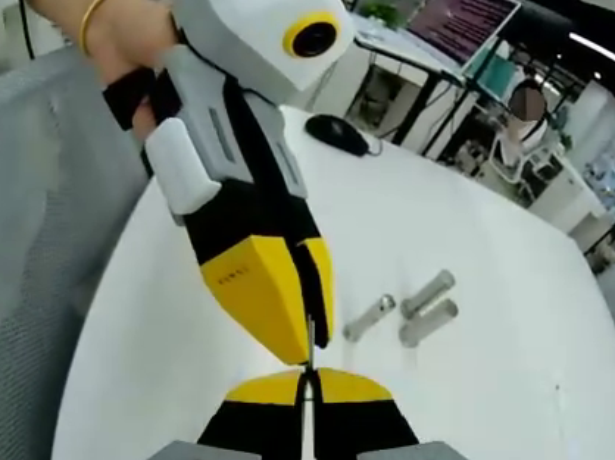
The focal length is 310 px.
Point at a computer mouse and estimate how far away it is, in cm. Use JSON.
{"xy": [322, 127], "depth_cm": 47.2}
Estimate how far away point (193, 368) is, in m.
0.202
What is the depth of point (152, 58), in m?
0.124
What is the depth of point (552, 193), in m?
2.524
